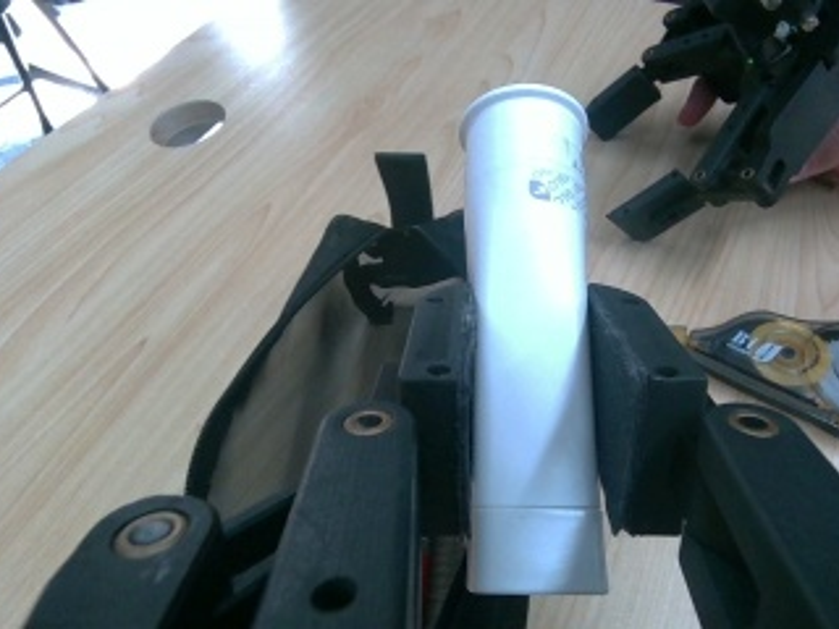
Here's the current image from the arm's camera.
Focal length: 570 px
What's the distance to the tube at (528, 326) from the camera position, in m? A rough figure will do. 0.09 meters
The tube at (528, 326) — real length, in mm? 89 millimeters
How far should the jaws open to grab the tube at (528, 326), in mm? 19 millimeters
